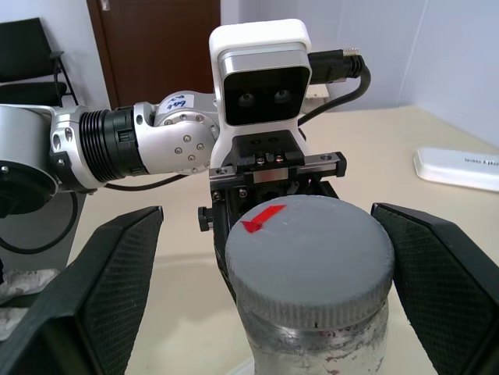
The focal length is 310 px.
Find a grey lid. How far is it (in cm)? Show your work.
Position in the image: (316, 267)
Edge pixels: (227, 262), (393, 262)
Apparent size = 393 - 227 = 166 px
Real size ≈ 4.3 cm
Depth = focal length · real size / apparent size = 310 · 4.3 / 166 = 8.0 cm
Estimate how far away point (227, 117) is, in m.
0.165
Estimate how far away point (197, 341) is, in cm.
27.9
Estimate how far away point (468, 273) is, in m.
0.061
